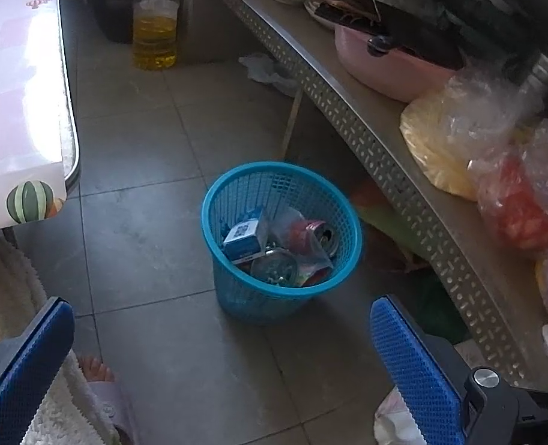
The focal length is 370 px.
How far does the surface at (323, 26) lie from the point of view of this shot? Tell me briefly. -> About 71.5 centimeters from the camera.
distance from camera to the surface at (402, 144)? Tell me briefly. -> Looks like 48.4 centimeters.
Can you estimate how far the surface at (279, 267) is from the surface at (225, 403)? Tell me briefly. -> Roughly 25.4 centimeters in a straight line.
